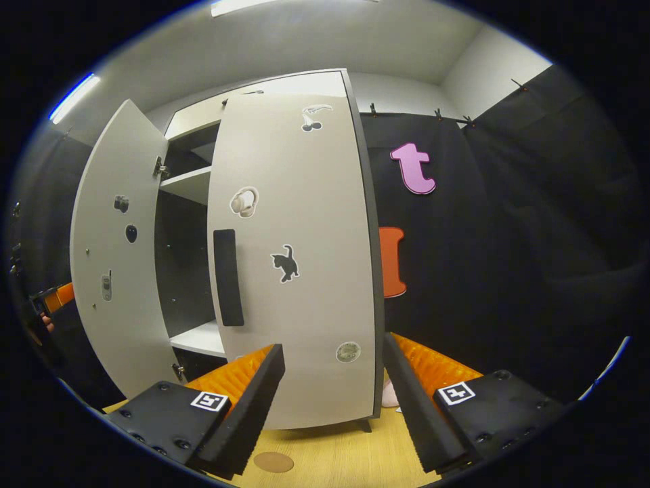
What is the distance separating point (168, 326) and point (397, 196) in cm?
95.1

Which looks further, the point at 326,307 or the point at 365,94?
the point at 365,94

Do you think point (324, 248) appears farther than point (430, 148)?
No

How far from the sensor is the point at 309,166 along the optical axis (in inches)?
14.68

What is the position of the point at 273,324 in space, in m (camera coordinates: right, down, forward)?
(-0.096, 0.170, 0.368)

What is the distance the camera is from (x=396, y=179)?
84.9 cm

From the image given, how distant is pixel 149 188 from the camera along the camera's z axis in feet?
1.235

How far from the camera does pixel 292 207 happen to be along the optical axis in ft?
1.224

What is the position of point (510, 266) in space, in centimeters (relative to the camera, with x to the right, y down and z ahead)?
(82.0, 10.3, 69.3)

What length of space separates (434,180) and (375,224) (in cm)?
67.4

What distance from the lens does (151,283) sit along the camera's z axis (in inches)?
15.12

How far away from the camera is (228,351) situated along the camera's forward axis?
36.9cm

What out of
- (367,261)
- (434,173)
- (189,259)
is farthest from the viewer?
(434,173)

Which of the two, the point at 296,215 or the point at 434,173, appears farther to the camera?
the point at 434,173

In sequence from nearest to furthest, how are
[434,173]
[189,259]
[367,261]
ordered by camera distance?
[367,261] → [189,259] → [434,173]

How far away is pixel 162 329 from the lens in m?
0.390

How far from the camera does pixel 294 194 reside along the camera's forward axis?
373mm

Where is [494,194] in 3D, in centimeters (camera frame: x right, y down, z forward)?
(78.1, -26.4, 74.9)

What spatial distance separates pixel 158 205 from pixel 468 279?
1.152m

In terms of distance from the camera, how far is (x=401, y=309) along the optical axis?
2.726 ft

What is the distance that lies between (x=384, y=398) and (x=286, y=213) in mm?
776

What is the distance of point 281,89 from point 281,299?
1.778 ft

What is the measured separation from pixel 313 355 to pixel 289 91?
65.7cm
